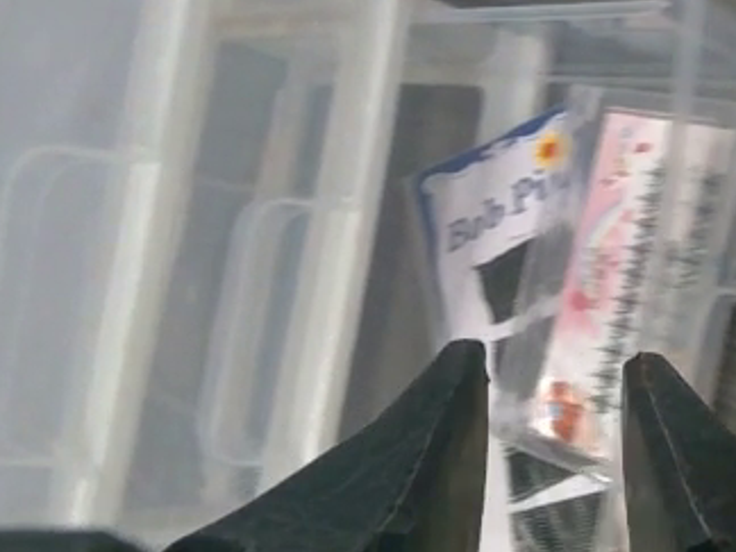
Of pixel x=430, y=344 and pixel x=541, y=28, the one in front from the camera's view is pixel x=541, y=28.
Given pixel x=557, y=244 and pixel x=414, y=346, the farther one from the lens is pixel x=414, y=346.
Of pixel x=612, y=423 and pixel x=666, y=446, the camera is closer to pixel x=666, y=446.
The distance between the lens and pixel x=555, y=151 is 33.3 centimeters.
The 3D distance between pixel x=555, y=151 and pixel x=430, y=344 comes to 9.2 centimeters.
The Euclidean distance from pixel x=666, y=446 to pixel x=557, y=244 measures 23.4 centimeters.
